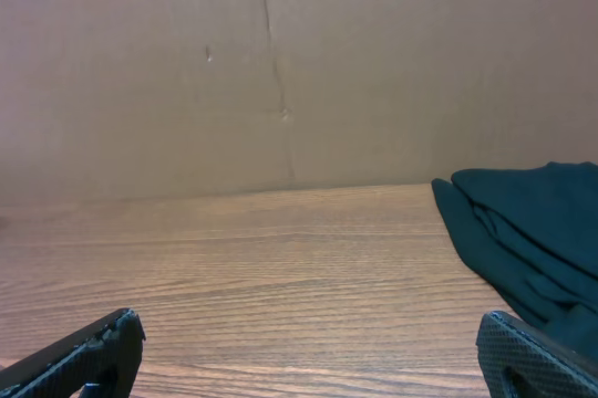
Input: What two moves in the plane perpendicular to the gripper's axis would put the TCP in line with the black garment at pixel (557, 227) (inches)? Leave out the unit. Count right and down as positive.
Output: [11.3, 5.2]
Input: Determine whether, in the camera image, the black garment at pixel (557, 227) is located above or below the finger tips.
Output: above
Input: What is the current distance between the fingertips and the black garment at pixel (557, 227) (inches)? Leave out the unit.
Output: 17.0
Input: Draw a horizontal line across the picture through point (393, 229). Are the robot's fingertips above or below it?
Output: below
